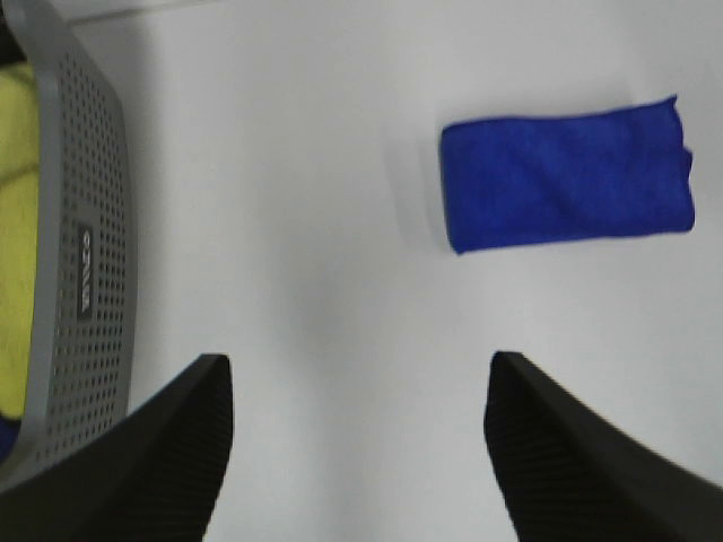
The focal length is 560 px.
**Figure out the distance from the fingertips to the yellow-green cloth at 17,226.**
roughly 266 mm

